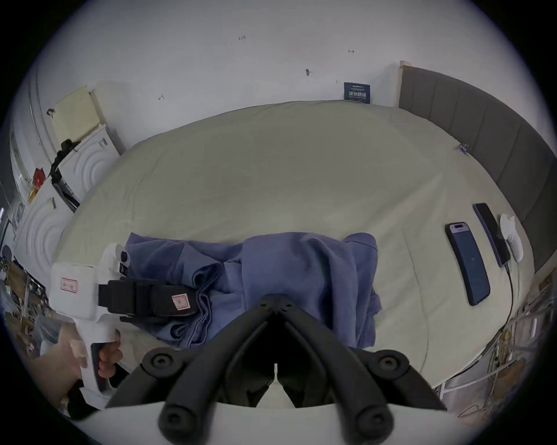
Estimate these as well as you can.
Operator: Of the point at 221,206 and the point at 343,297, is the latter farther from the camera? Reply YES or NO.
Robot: NO
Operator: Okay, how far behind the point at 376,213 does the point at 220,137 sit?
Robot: 26.4cm
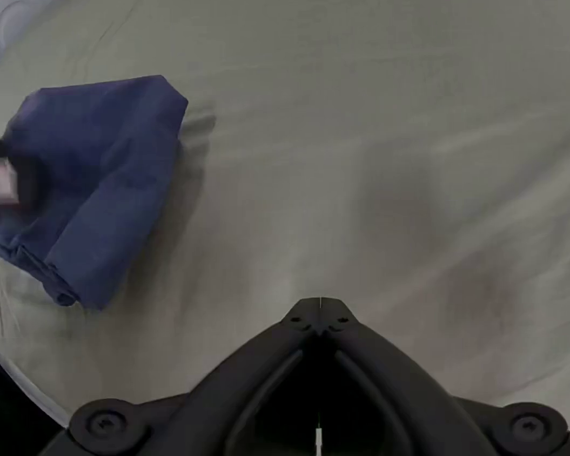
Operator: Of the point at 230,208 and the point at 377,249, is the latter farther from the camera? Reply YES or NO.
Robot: NO
